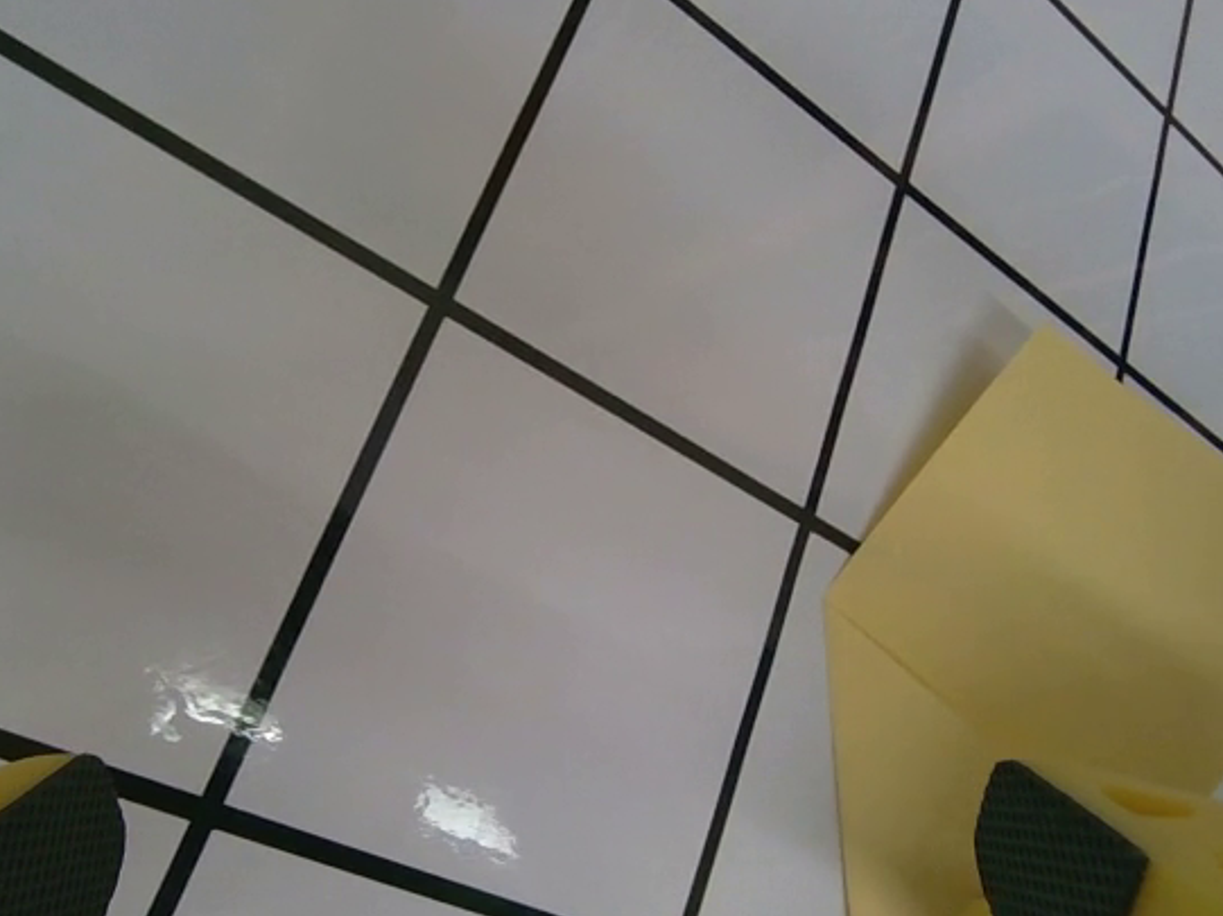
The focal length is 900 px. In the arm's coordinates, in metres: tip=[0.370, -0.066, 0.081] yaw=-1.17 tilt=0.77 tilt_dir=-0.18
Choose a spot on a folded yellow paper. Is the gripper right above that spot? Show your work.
Folded yellow paper: pixel (1052, 582)
Where the gripper would land: (352, 727)
Offset right in the image ≈ 0.183 m
Offset up in the image ≈ 0.028 m
Image right, in the arm's axes = (cos(yaw), sin(yaw)) = (cos(-1.17), sin(-1.17)) = (0.390, -0.921)
Image up, in the arm's axes = (-sin(yaw), cos(yaw)) = (0.921, 0.390)
Move = offset right × image right + offset up × image up = 0.183 × (0.390, -0.921) + 0.028 × (0.921, 0.390) = (0.097, -0.158) m
Goal = tip + move = (0.370, -0.066) + (0.097, -0.158) = (0.467, -0.224) m
Length of the move = √(0.097² + (-0.158)²) = 0.185 m
Lined up (within 0.02 m)? 0.185 ≥ 0.02, so no
